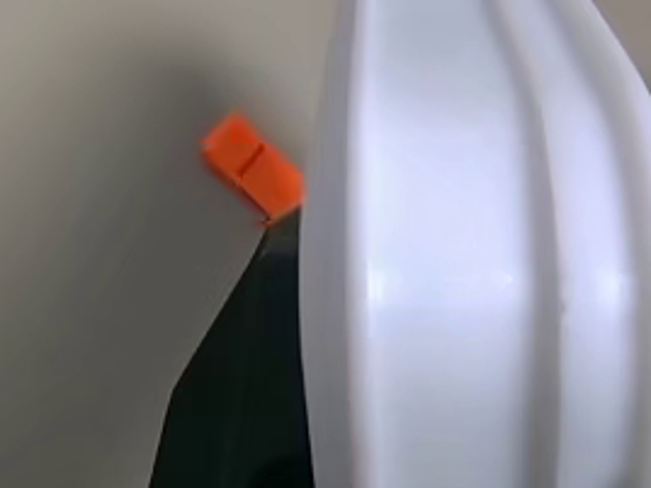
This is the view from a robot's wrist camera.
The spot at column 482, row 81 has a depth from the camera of 82 mm.
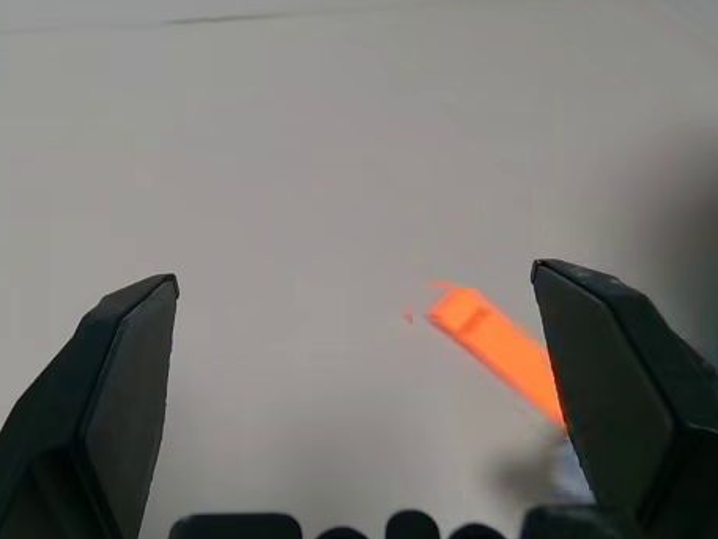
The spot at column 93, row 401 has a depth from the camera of 78 mm.
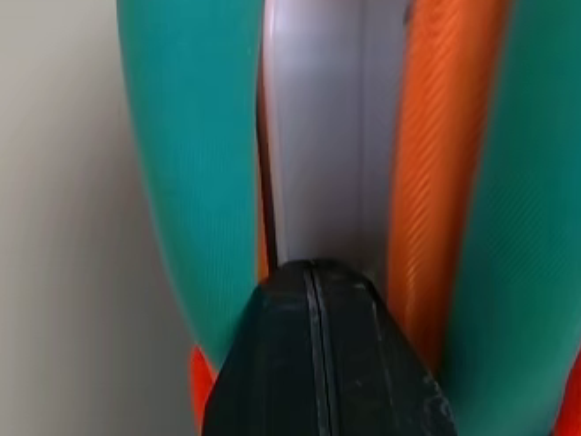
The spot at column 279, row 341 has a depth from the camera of 90 mm.
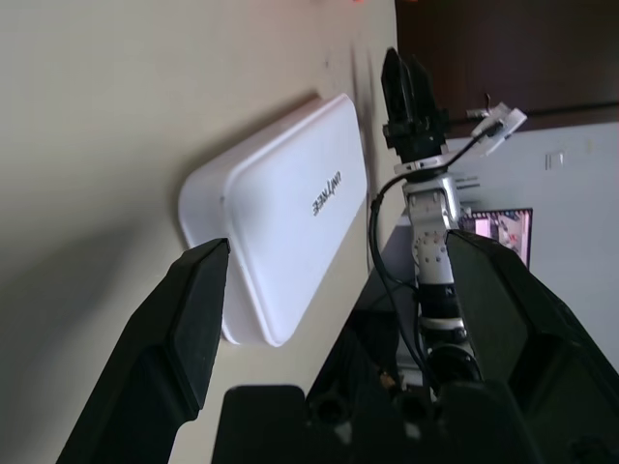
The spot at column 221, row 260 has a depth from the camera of 114 mm.
